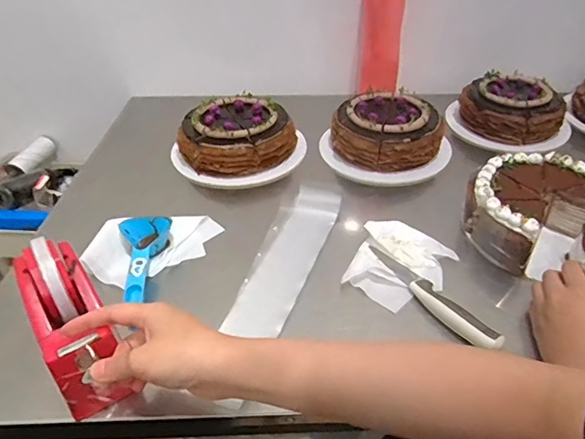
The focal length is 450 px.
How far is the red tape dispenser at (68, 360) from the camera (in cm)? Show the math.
Edges: (31, 241), (106, 408)
Actual size ≈ 16.4 cm
Size in pixels = √((106 − 31)² + (408 − 241)²) = 183 px
Distance from the camera = focal length × actual size ÷ size in pixels = 450 × 16.4 ÷ 183 = 40.3 cm
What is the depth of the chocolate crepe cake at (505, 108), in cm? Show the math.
Edges: (457, 99), (564, 117)
Actual size ≈ 19.0 cm
Size in pixels = √((564 − 457)² + (117 − 99)²) = 109 px
Distance from the camera = focal length × actual size ÷ size in pixels = 450 × 19.0 ÷ 109 = 78.4 cm
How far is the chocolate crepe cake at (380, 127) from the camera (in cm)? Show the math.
Edges: (329, 130), (445, 130)
Actual size ≈ 18.5 cm
Size in pixels = 445 − 329 = 116 px
Distance from the camera = focal length × actual size ÷ size in pixels = 450 × 18.5 ÷ 116 = 71.8 cm
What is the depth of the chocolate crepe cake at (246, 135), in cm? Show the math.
Edges: (171, 148), (306, 147)
Actual size ≈ 21.3 cm
Size in pixels = √((306 − 171)² + (148 − 147)²) = 135 px
Distance from the camera = focal length × actual size ÷ size in pixels = 450 × 21.3 ÷ 135 = 71.0 cm
